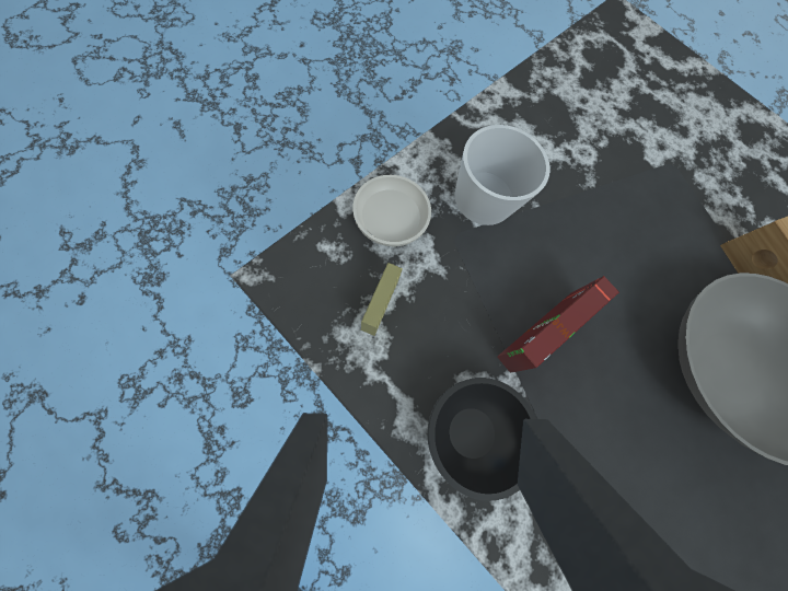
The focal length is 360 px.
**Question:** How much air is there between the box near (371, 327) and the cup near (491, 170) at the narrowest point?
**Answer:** about 0.09 m

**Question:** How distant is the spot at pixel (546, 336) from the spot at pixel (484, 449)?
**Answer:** about 0.11 m

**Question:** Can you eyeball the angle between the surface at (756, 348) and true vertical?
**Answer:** about 87 deg

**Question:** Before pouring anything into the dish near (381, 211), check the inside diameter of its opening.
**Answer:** about 0.07 m

